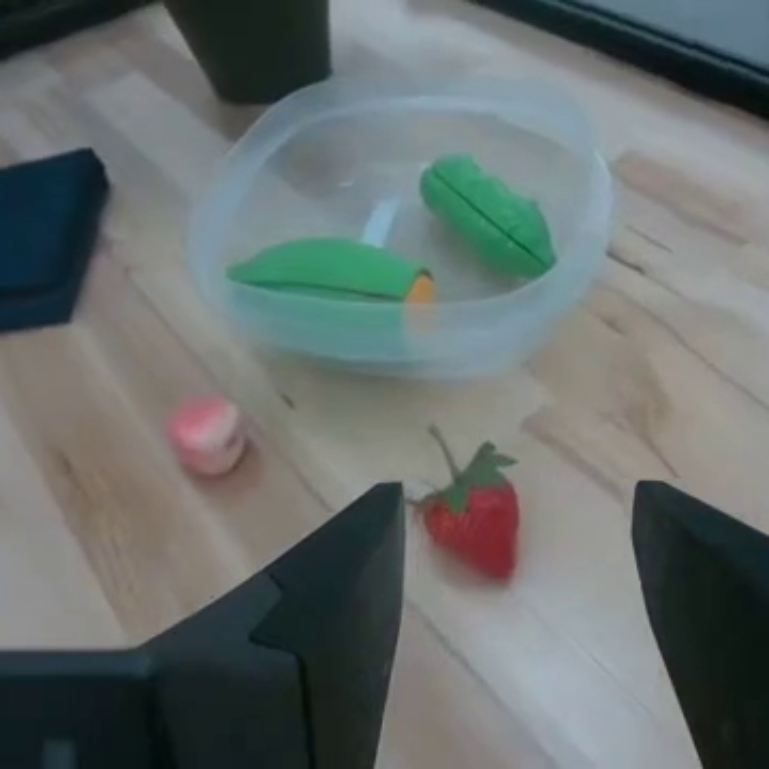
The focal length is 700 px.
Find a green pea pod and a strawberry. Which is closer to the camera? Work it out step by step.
Green pea pod: at (488, 214), depth ~ 30.7 cm
Strawberry: at (468, 511), depth ~ 22.1 cm
Depths: 22.1 < 30.7
Closer to the camera: strawberry
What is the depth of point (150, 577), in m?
0.244
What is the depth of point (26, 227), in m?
0.361
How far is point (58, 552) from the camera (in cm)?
25.4
